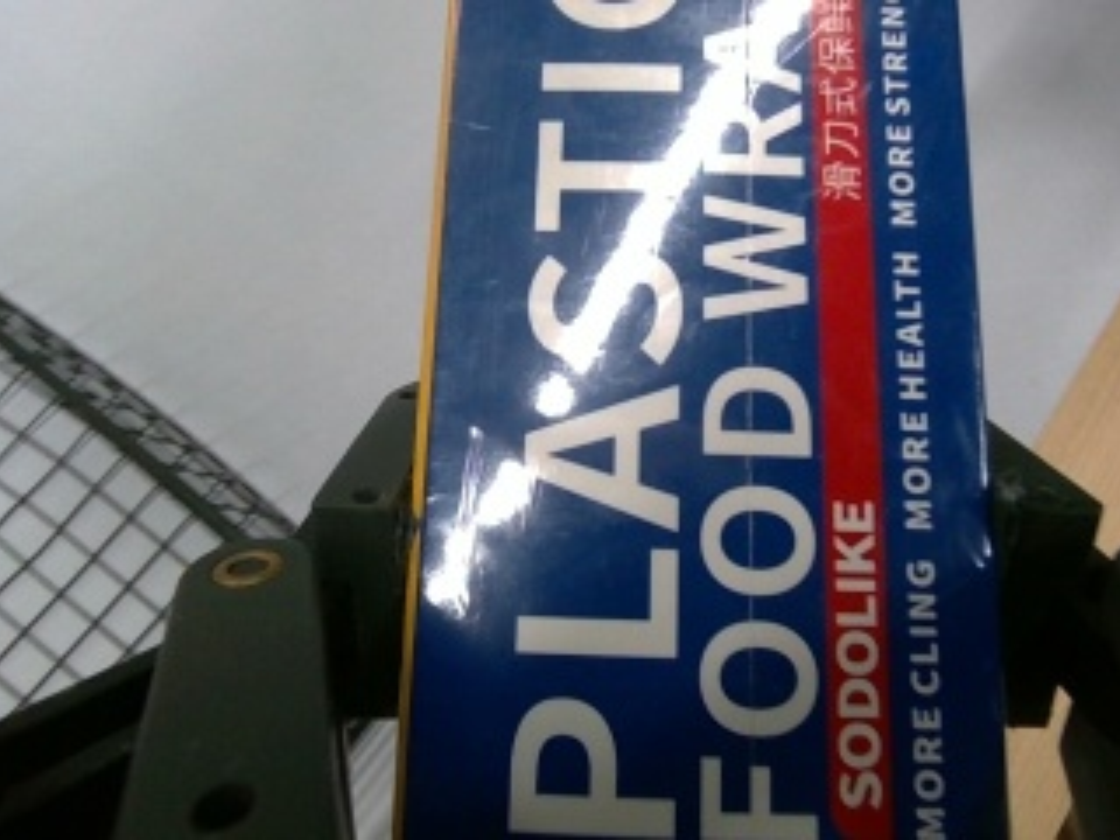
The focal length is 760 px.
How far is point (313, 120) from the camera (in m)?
0.24
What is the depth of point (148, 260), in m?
0.23
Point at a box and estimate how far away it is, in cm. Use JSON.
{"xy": [705, 666], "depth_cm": 6.1}
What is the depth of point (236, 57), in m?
0.25
